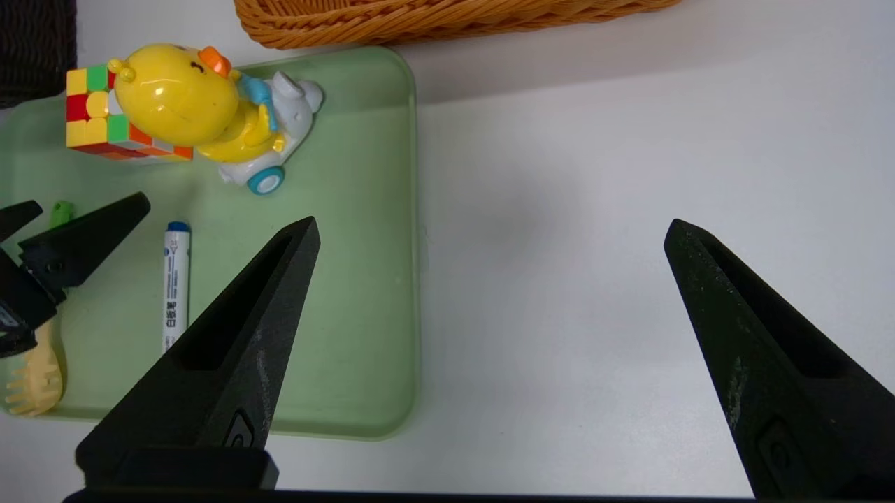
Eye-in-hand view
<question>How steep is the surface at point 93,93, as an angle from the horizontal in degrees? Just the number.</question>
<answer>3</answer>
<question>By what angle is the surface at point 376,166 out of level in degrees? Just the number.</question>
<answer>2</answer>
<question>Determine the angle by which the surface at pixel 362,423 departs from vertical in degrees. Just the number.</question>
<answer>90</answer>
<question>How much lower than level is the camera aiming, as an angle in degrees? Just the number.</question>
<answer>75</answer>
